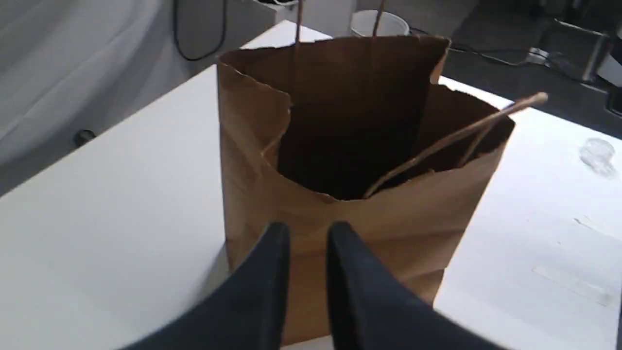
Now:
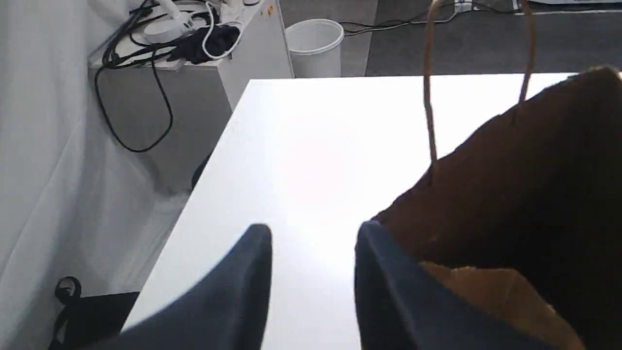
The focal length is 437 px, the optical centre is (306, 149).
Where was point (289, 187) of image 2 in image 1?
hidden
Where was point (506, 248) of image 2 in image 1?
[362, 162]
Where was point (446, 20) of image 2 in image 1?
[513, 63]
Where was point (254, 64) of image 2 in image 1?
[311, 25]
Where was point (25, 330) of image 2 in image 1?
[42, 151]
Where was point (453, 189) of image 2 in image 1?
[311, 73]
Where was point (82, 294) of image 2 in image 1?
hidden
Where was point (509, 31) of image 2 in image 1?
[567, 96]
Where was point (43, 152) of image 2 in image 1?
[111, 22]
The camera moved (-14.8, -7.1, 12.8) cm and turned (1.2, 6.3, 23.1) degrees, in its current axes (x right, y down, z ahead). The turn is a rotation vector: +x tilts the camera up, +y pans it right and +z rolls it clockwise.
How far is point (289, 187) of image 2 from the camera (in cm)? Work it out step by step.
Same point in image 1: hidden, so can't triangulate
Depth: about 60.2 cm
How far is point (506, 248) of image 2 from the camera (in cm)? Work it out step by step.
Same point in image 1: (362, 162)
Lens distortion: small
Without the rotation = (362, 162) rotated by (-1.2, -6.3, -23.1) degrees = (317, 157)
Disparity in x = 317 - 506 = -189 px
Pixels from centre = 317 - 306 = 11 px
Depth = (focal length * move right - pixels from centre * move ahead) / disparity = (437 * (-14.8) - 11 * 12.8) / (-189) = (-6467.6 - 140.8) / (-189) = -6608.4 / (-189) = 35.0 cm
